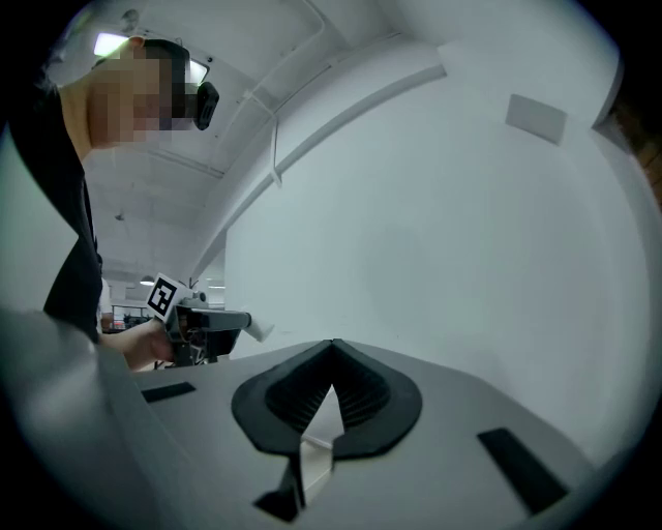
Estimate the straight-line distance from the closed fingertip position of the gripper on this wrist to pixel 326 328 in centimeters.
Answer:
58.5

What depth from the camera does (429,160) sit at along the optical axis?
474 mm

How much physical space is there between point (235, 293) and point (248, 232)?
545mm

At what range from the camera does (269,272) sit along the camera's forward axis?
0.940 meters

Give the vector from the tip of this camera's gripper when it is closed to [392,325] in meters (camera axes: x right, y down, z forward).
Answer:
(0.209, 0.157, 0.387)

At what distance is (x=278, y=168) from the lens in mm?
1011

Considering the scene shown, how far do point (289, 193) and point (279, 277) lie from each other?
1.781 ft

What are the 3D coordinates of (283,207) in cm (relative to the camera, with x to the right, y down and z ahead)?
(-31.6, -36.1, 94.9)

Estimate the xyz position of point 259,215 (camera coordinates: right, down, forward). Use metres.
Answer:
(-0.583, -0.378, 1.139)

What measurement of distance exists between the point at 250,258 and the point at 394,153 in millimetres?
1135

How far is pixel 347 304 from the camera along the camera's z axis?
0.606 metres

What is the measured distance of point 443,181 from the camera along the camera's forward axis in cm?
44.5

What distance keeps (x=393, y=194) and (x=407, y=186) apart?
58 mm

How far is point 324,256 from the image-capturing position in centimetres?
70.4

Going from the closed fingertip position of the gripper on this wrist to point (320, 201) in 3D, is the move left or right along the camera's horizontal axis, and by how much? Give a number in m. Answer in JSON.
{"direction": "left", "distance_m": 0.059}

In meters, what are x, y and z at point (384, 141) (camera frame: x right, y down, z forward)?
(0.236, -0.564, 0.594)

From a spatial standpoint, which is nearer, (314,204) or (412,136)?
(412,136)

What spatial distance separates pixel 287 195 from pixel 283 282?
22.10 inches

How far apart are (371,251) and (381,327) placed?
0.280 metres

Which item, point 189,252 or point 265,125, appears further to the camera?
point 189,252

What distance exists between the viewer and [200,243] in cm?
240.1

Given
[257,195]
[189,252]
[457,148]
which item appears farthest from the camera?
[189,252]

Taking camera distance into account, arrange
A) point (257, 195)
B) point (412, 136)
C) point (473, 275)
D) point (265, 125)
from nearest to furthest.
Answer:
1. point (473, 275)
2. point (412, 136)
3. point (257, 195)
4. point (265, 125)

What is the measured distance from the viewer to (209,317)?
19.7 cm

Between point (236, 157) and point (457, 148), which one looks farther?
point (236, 157)

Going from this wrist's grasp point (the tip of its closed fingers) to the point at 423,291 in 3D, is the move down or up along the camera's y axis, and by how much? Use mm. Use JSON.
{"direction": "down", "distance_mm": 35}

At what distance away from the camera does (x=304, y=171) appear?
2.906ft
